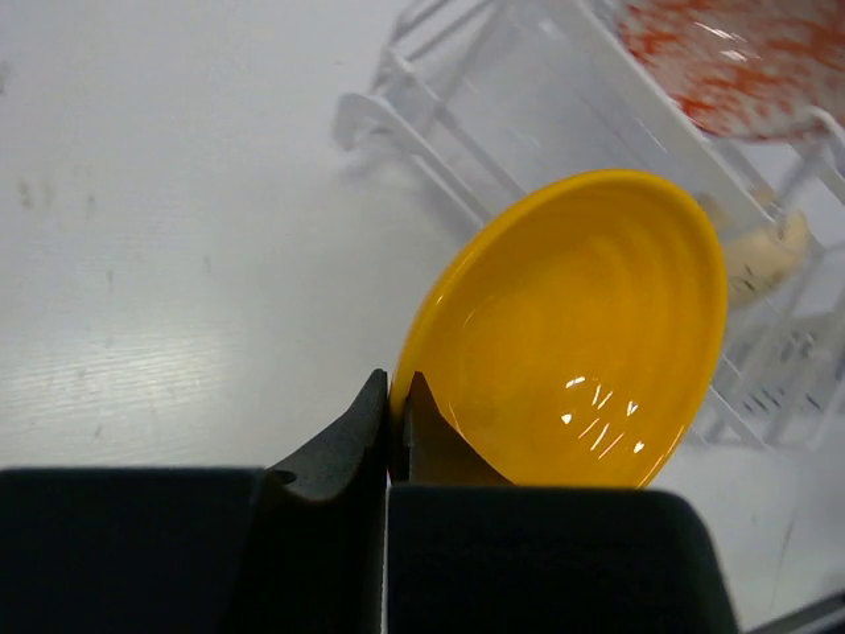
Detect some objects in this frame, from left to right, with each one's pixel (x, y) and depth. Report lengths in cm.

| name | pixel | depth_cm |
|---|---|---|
| white dish rack | [498, 102] | 47.9 |
| red and white bowl | [743, 69] | 22.3 |

